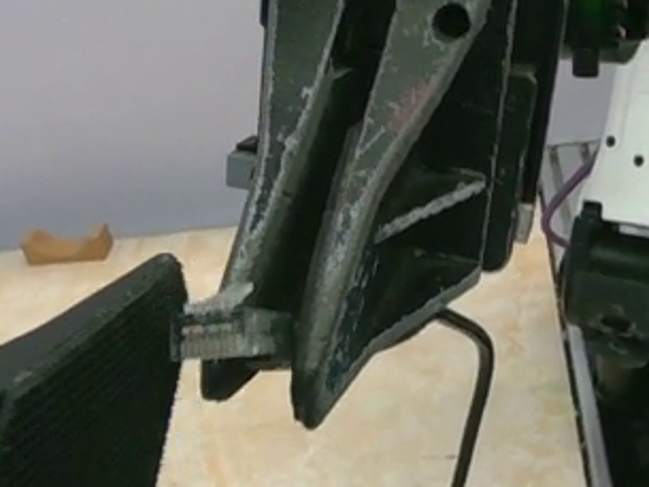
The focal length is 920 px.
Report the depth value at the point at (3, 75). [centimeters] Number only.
86.7

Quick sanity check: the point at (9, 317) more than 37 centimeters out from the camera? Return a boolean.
true

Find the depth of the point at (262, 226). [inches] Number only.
6.6

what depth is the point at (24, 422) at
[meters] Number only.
0.094

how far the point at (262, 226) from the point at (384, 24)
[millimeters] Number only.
51

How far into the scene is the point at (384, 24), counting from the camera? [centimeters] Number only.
18.7

